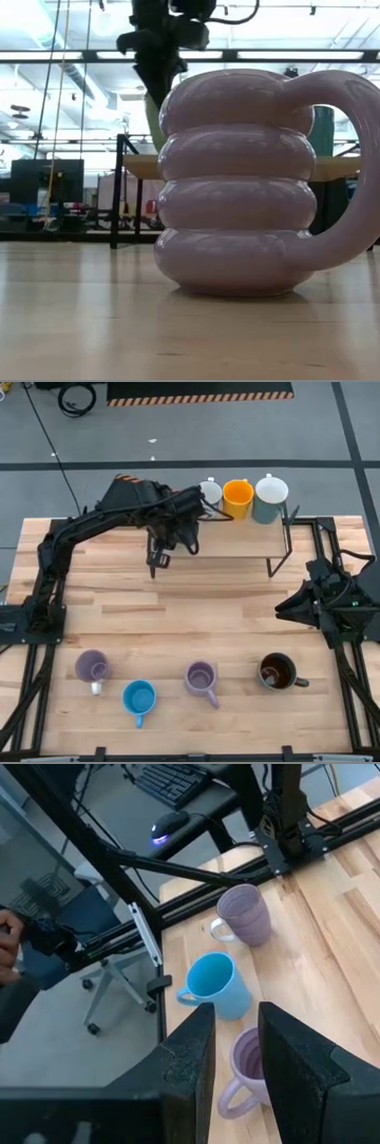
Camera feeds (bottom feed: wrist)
- Please report the distance between the lens and the office chair at [31, 890]. Report lengths in m. No need to be exact. Format: JSON
- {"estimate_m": 1.8}
- Determine whether the spot at [194, 1028] or the spot at [26, 1083] is closer to the camera. Format: JSON
- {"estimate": "spot at [194, 1028]"}
- Roughly how far is the office chair at [31, 890] from the spot at [28, 1071] in the actual scene, in m? No need to be exact. Format: JSON
- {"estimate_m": 1.1}
- What is the distance between the camera and the spot at [46, 1012], in m? No need to be exact. Format: JSON
- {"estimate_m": 2.4}
- what depth is the spot at [28, 1071] at
Report lengths in m. No need to be exact. Format: JSON
- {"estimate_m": 2.1}
- Give me the depth of the spot at [135, 915]. Report lengths in m. No need to be exact. Format: JSON
- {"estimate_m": 0.8}
